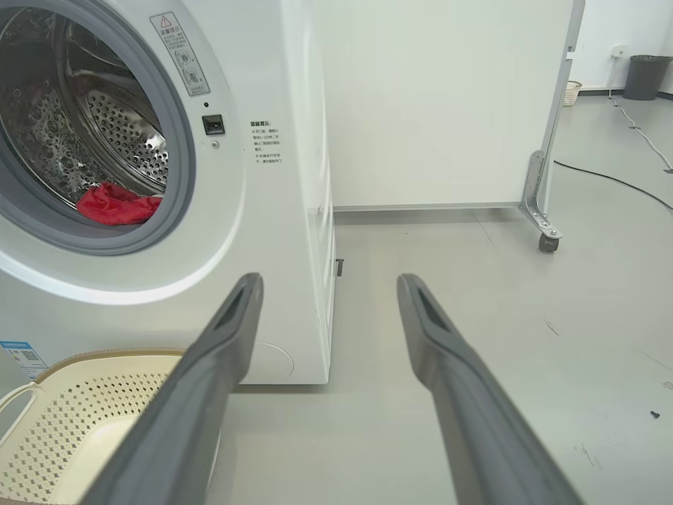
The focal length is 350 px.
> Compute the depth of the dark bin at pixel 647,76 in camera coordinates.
~237.8 cm
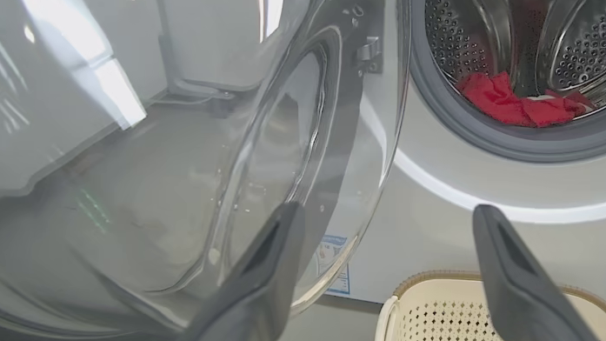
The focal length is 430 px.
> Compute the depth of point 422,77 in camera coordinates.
~44.8 cm
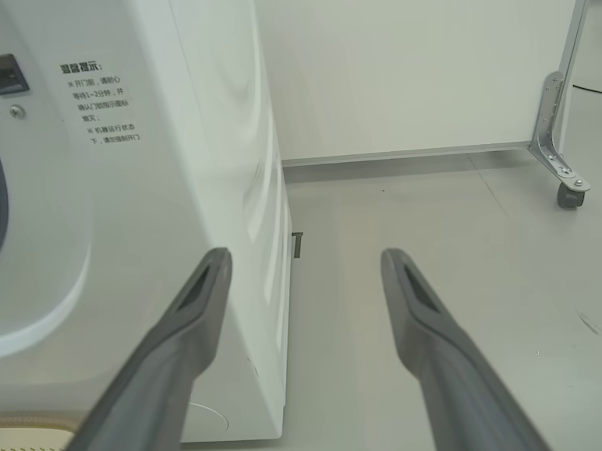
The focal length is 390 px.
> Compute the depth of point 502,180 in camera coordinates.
~88.1 cm
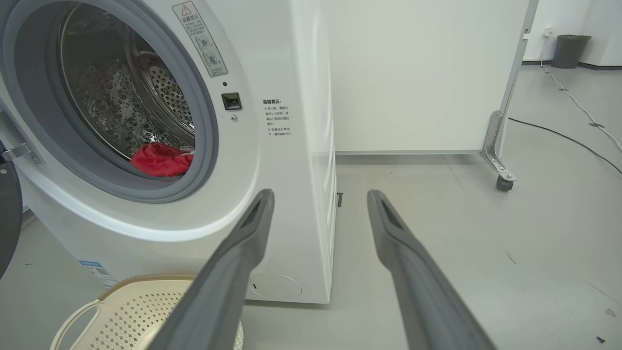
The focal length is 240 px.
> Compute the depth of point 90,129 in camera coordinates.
~43.1 cm
